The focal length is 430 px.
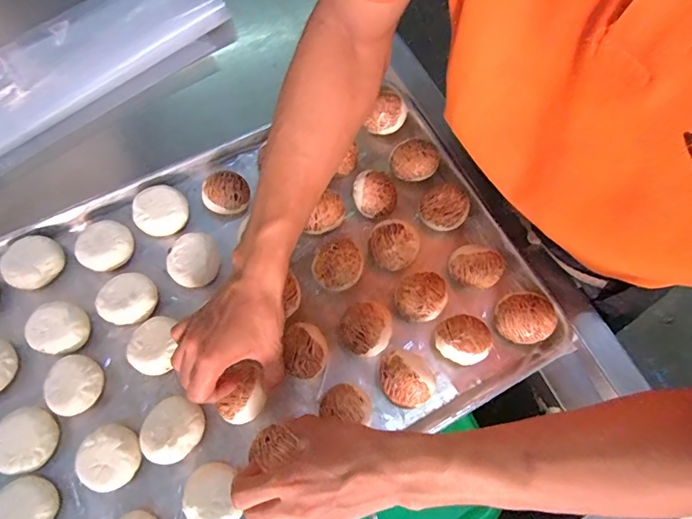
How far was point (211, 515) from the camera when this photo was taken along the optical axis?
378 mm

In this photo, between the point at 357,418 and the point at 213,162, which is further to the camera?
the point at 213,162

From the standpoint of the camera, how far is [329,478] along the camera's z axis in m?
0.323

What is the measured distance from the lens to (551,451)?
0.295 meters

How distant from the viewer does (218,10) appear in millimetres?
619

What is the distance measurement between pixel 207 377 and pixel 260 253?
113mm

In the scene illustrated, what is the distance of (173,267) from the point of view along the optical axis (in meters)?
0.468

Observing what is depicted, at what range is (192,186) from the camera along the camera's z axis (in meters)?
0.531

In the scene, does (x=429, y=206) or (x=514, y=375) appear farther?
(x=429, y=206)

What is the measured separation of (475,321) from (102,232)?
412mm

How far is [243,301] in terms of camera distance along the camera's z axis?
1.219ft

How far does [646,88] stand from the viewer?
22.5 cm

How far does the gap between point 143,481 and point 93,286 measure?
0.712 feet

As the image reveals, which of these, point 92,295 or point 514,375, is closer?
point 514,375

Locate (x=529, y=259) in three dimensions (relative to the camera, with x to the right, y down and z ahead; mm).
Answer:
(220, 0, 517)

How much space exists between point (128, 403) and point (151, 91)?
39.2 centimetres

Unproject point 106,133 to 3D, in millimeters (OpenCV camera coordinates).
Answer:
(-311, -164, 561)

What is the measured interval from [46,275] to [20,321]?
58mm

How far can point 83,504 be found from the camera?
40.8 cm

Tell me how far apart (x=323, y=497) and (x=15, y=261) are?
39.4cm

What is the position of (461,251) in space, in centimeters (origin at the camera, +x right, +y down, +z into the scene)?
(12.7, -0.9, 47.4)

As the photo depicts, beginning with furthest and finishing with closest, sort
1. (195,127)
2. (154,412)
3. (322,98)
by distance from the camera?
(195,127) > (154,412) > (322,98)

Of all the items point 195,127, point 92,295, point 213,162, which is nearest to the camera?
point 92,295
